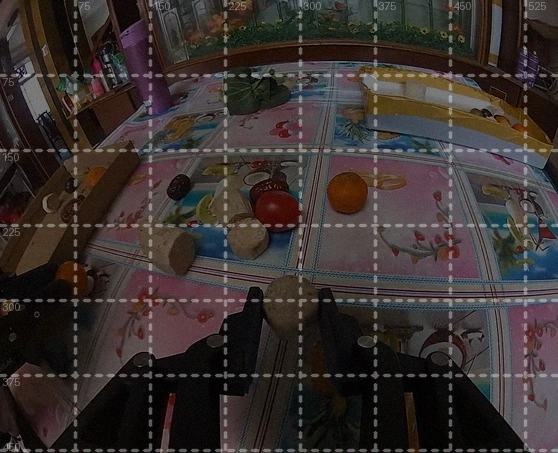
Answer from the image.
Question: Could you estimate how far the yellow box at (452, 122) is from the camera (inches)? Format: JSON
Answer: {"answer_in": 8.2}

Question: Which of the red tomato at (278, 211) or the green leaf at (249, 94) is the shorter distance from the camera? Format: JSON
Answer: {"answer": "red tomato"}

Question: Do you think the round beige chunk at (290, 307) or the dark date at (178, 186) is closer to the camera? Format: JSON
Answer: {"answer": "round beige chunk"}

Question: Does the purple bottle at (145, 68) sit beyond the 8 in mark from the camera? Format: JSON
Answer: {"answer": true}

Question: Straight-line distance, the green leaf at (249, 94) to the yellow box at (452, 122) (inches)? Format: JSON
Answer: {"answer_in": 11.1}

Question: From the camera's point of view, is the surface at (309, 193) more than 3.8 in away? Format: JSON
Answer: {"answer": true}

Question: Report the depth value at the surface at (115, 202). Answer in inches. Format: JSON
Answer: {"answer_in": 10.0}

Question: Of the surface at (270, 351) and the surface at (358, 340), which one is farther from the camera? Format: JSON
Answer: {"answer": "surface at (270, 351)"}

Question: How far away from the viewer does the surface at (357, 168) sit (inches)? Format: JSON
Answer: {"answer_in": 8.6}

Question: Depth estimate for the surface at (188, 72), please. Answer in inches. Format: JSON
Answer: {"answer_in": 44.9}

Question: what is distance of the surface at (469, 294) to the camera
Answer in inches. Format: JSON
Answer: {"answer_in": 4.9}

